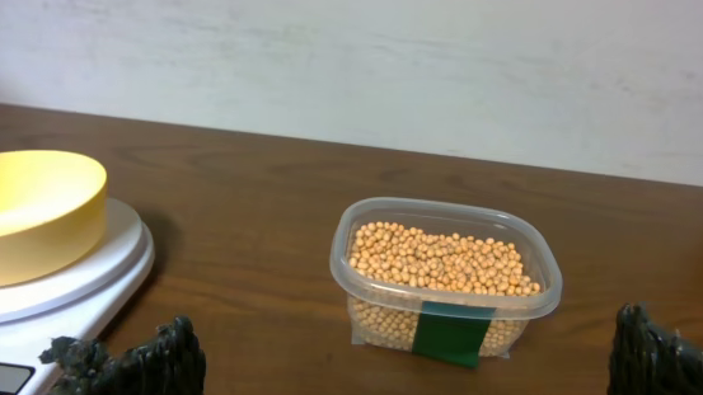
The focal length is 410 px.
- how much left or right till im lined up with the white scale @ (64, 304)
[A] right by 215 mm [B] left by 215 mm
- [B] left by 215 mm
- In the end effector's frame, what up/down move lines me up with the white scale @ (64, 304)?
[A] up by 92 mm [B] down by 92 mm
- [B] down by 92 mm
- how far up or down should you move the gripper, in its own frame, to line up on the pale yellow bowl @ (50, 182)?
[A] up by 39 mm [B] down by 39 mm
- [B] down by 39 mm
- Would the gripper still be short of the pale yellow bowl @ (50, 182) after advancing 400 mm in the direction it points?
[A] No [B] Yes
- [A] No
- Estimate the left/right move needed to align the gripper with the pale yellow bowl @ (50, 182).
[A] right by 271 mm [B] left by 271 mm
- [B] left by 271 mm
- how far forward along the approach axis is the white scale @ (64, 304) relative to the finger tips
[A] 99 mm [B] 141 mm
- [B] 141 mm
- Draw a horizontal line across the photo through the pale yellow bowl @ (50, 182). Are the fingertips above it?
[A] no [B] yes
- [A] no
